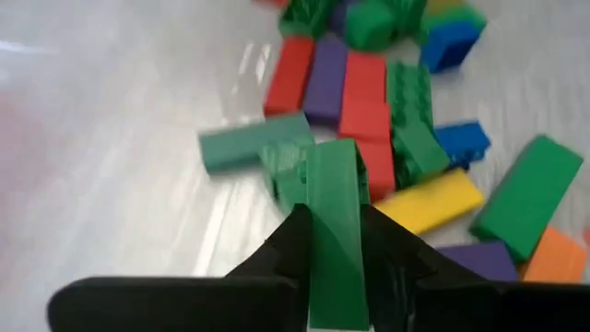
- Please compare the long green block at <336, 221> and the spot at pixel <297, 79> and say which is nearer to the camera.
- The long green block at <336, 221>.
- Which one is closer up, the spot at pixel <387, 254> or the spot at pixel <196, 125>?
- The spot at pixel <387, 254>.
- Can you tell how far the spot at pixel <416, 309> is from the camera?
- 6.0 cm.
